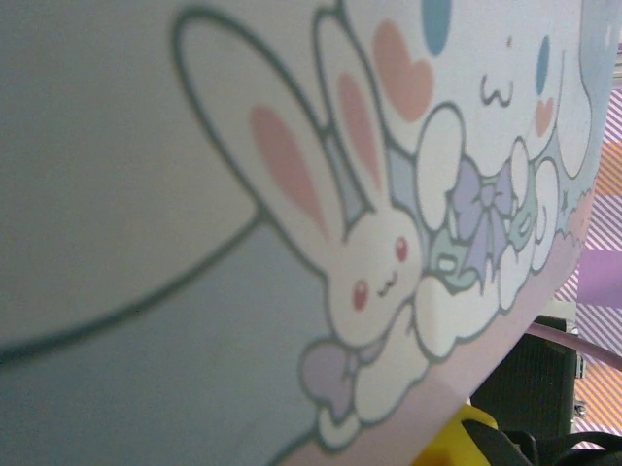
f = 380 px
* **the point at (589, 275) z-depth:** 24 in
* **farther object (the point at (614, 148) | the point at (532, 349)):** The point at (614, 148)
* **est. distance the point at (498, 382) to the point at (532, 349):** 2 in
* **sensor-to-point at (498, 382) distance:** 18 in
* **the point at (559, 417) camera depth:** 17 in
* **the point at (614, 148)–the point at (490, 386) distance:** 18 in
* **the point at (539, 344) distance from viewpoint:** 18 in
